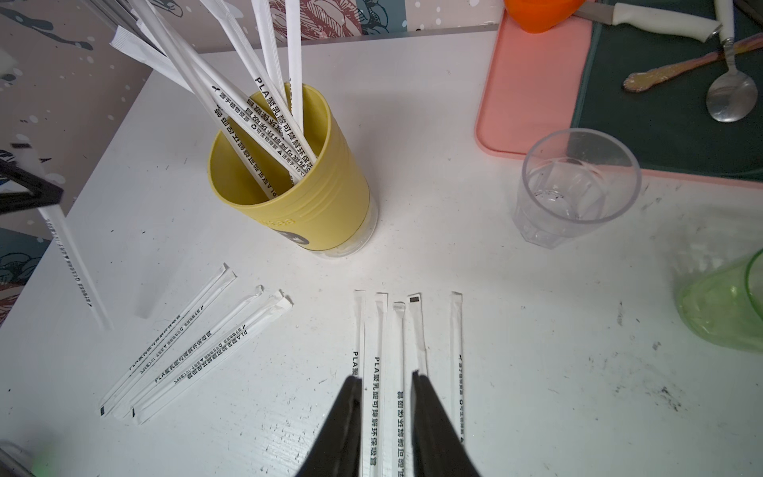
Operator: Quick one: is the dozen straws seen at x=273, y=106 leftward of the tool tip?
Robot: yep
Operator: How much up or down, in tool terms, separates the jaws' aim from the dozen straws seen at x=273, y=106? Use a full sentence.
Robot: To line the gripper up with the dozen straws seen at x=273, y=106 in its own frame, it must move 7.8 cm up.
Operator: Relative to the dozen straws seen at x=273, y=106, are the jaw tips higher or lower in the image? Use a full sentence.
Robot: In the image, the jaw tips appear lower than the dozen straws seen at x=273, y=106.
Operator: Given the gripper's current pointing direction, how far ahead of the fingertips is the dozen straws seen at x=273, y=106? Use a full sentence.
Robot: In the gripper's forward direction, the gap from the tips to the dozen straws seen at x=273, y=106 measures 19.9 cm.
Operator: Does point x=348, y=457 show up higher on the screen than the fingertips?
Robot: Nope.
